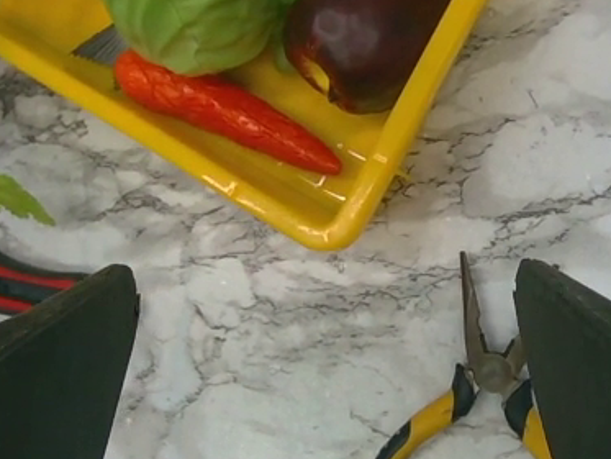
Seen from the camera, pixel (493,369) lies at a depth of three hundred seven millimetres.
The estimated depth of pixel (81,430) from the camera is one hundred twenty-two millimetres.
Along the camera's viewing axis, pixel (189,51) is three hundred fifteen millimetres out.
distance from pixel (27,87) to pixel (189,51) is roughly one hundred ninety-two millimetres
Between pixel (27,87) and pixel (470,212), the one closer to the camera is pixel (470,212).
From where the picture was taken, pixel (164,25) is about three hundred one millimetres away.
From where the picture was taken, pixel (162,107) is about three hundred sixty-six millimetres away.
